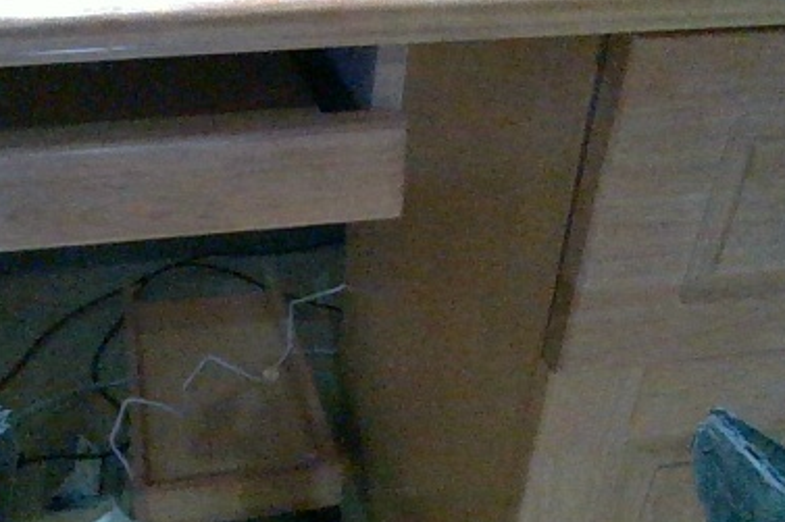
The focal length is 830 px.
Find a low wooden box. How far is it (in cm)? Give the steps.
Location: (248, 448)
Edges: (133, 418), (319, 402)
Size in the image = sqrt((319 - 133)^2 + (418 - 402)^2) = 187 px
Physical size: about 23.8 cm
Depth = focal length * physical size / size in the image = 830 * 23.8 / 187 = 105.6 cm
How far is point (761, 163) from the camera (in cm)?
40.1
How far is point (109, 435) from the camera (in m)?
1.090
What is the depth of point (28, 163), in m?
0.320
